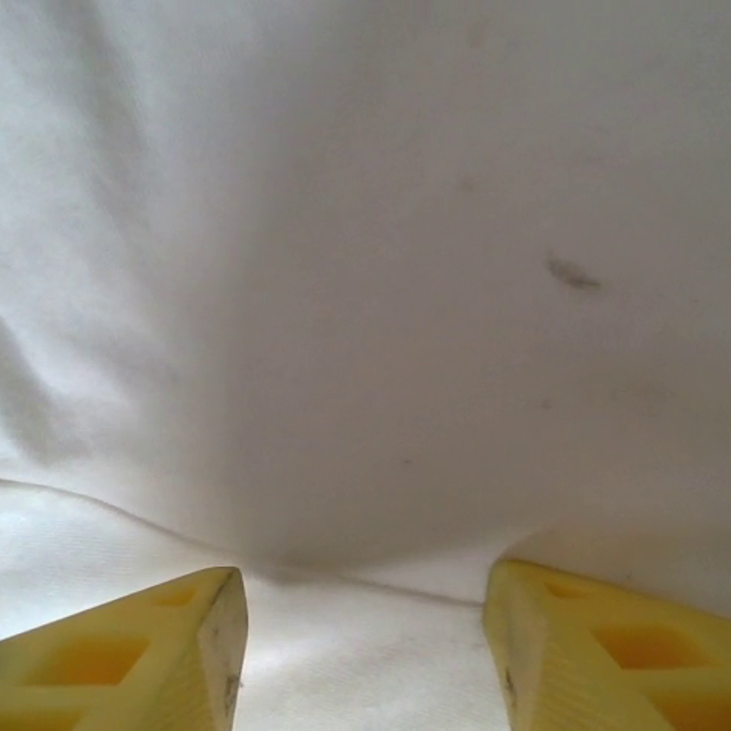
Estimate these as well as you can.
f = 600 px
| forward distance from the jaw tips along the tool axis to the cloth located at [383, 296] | 1.1 cm |
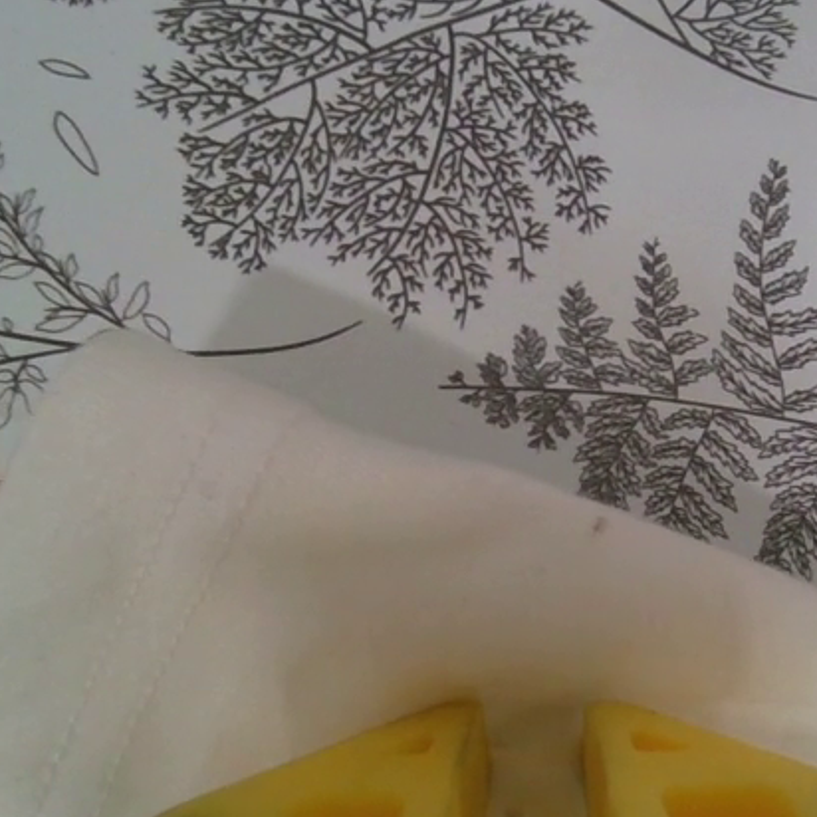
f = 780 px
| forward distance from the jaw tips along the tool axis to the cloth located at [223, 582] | 0.5 cm |
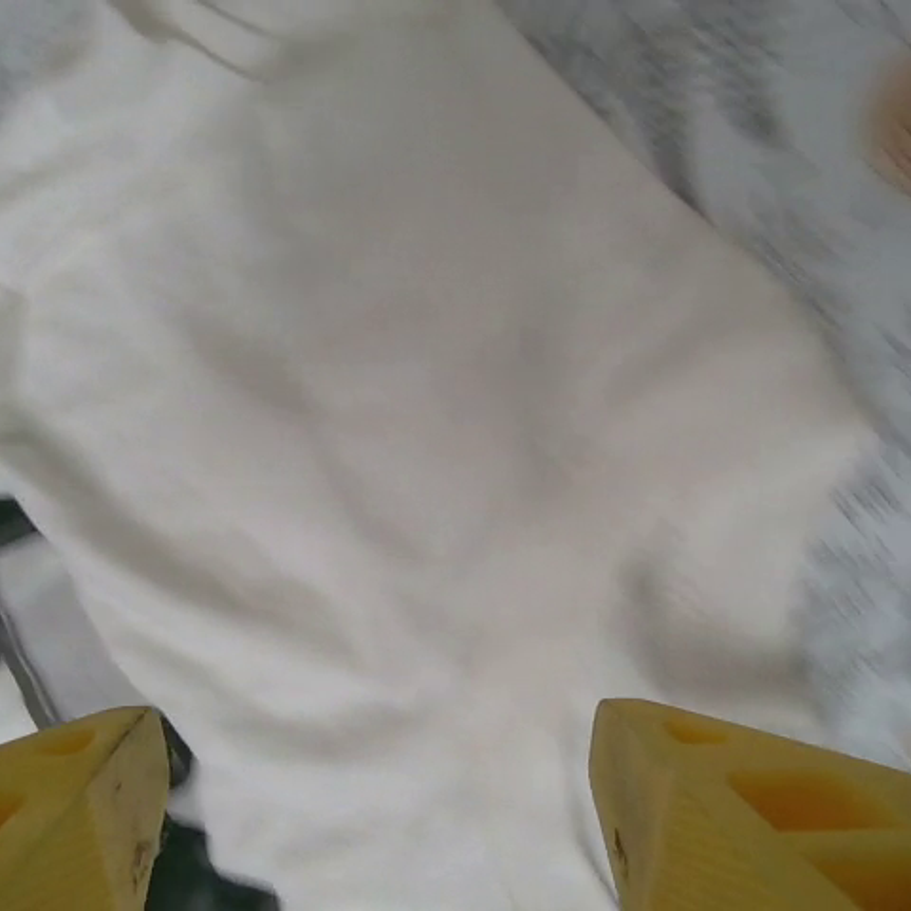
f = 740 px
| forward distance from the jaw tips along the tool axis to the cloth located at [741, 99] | 12.3 cm |
